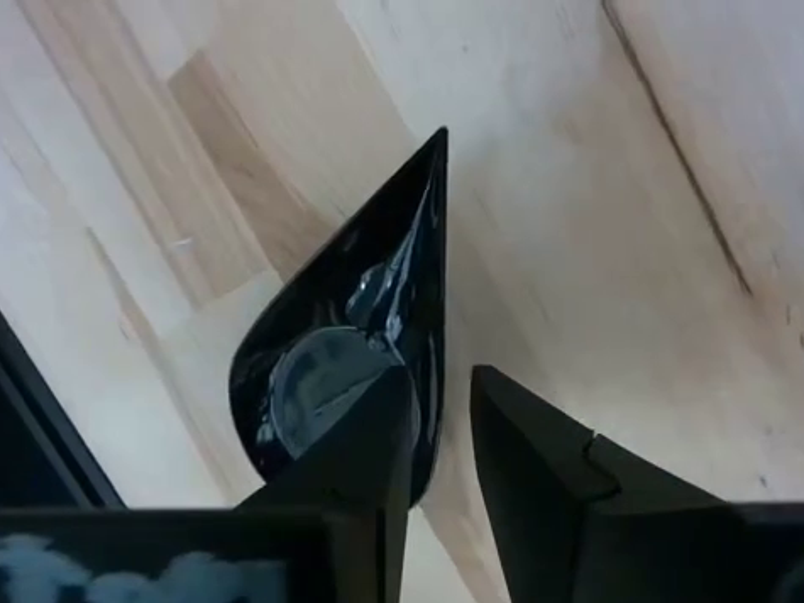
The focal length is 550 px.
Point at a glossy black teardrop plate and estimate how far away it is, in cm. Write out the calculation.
Pixel: (347, 324)
Opposite edges: (267, 306), (443, 317)
Span in pixels = √((443 − 267)² + (317 − 306)²) = 176 px
Real span ≈ 3.6 cm
Distance = focal length × real span / span in pixels = 550 × 3.6 / 176 = 11.2 cm
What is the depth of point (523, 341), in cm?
10.7
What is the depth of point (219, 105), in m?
0.116
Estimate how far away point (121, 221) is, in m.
0.135
